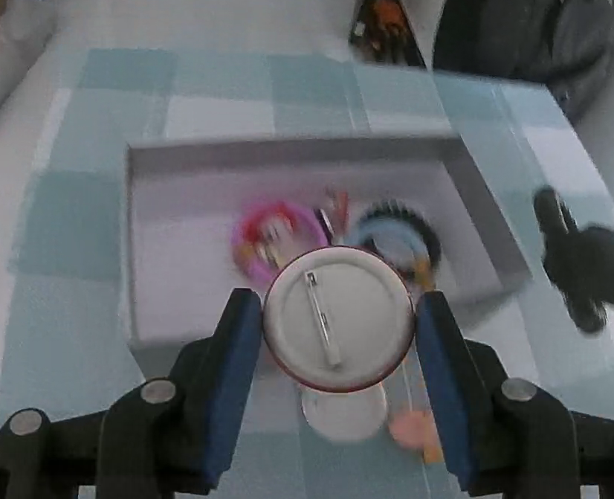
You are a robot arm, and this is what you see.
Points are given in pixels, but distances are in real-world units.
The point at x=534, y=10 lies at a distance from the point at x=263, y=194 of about 37.6 centimetres.
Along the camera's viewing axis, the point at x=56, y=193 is 23.9 centimetres out.
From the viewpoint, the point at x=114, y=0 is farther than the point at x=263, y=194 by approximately 76.1 centimetres.
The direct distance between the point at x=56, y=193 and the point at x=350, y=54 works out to 95.5 centimetres.
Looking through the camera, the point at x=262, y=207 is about 25.0 centimetres away.
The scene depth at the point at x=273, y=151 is 22.2 centimetres.
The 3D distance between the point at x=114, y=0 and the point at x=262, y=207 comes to 109.9 centimetres.
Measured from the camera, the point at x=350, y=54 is 104.6 centimetres away.
